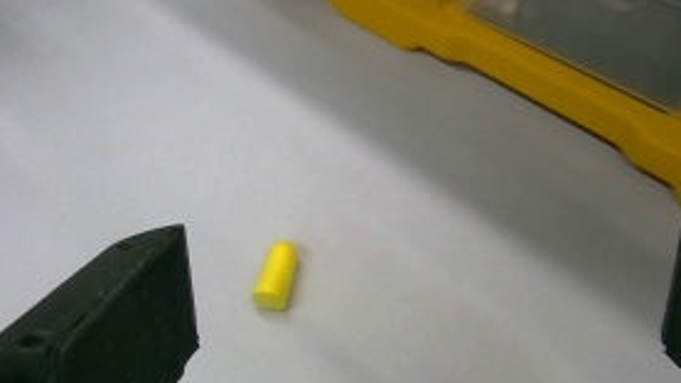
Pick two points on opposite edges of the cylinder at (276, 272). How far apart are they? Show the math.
True span: about 2.6 cm
Edges: (268, 311), (284, 239)
Span in the image = sqrt((284 - 268)^2 + (311 - 239)^2) = 74 px
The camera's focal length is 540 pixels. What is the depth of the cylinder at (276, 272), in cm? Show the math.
Depth = focal length * true span / span in the image = 540 * 2.6 / 74 = 19.0 cm
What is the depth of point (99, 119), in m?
0.245
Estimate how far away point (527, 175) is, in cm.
21.5
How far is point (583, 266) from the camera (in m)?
0.191
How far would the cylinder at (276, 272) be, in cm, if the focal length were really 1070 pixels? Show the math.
Depth = focal length * true span / span in the image = 1070 * 2.6 / 74 = 37.6 cm
